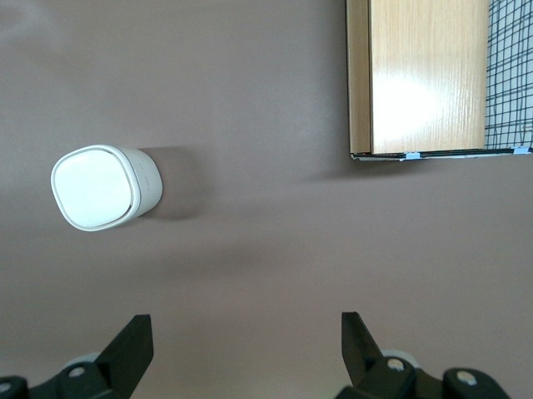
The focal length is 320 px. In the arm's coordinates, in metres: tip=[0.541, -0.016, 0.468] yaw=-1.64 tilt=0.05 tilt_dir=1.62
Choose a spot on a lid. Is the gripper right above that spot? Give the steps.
Lid: pixel (92, 186)
Where the gripper would land: (278, 194)
Gap right in the picture ≈ -0.288 m
Gap up in the picture ≈ 0.033 m
Picture right, in the arm's axes = (cos(yaw), sin(yaw)) = (cos(-1.64), sin(-1.64)) = (-0.069, -0.998)
Picture up, in the arm's axes = (-sin(yaw), cos(yaw)) = (0.998, -0.069)
Move = gap right × picture right + gap up × picture up = -0.288 × (-0.069, -0.998) + 0.033 × (0.998, -0.069) = (0.053, 0.285) m
New position = tip + move = (0.541, -0.016) + (0.053, 0.285) = (0.594, 0.269) m
Length of the move = √(0.053² + 0.285²) = 0.290 m
Lined up (within 0.02 m)? 0.290 ≥ 0.02, so no
